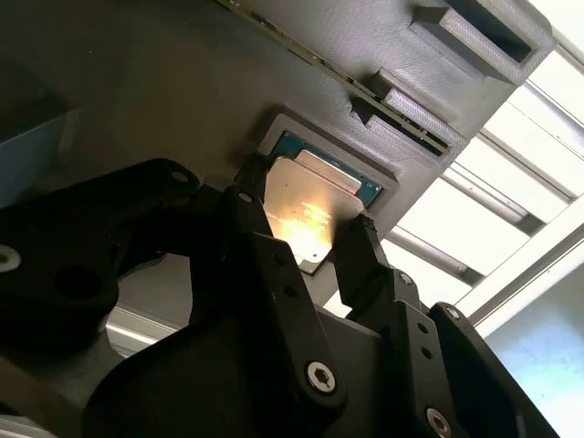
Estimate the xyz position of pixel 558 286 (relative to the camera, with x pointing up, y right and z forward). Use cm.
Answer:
(-4.0, 15.7, 21.0)

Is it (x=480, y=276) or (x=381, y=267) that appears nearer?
(x=381, y=267)

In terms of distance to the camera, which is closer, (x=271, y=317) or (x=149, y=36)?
(x=271, y=317)

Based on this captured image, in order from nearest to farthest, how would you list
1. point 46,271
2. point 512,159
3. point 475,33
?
1. point 46,271
2. point 475,33
3. point 512,159

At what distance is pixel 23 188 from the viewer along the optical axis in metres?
0.134

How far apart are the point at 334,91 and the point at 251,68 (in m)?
0.032

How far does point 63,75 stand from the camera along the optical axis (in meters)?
0.133

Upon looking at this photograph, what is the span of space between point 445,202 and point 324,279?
6.9 centimetres

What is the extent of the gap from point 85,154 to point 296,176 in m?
0.089

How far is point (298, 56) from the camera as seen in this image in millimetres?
130

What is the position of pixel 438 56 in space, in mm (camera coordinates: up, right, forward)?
(59, 54, 131)

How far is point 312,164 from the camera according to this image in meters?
0.140

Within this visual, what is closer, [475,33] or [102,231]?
[102,231]

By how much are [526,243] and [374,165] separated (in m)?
0.101

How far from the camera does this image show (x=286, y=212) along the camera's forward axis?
0.477ft

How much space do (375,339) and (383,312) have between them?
1.5 cm

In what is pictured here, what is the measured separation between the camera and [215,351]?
69 millimetres

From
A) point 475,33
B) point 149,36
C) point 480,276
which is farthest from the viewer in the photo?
point 480,276

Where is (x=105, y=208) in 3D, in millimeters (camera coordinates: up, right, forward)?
(2, -43, 82)

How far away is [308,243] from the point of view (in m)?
0.154

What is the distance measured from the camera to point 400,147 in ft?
0.423

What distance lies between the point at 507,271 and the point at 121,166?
0.201m

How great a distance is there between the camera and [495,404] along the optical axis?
8.7cm
